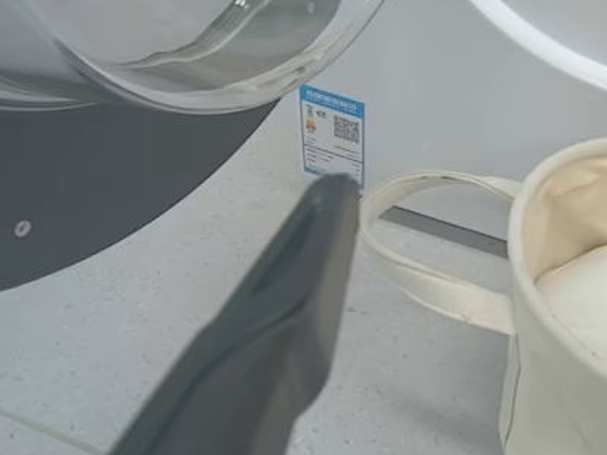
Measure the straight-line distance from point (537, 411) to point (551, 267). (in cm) 15 cm
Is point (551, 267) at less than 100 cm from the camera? yes
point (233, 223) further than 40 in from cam no
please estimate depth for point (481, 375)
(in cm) 60 cm
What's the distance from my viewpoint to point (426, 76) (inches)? 24 in
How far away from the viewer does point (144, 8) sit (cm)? 34 cm
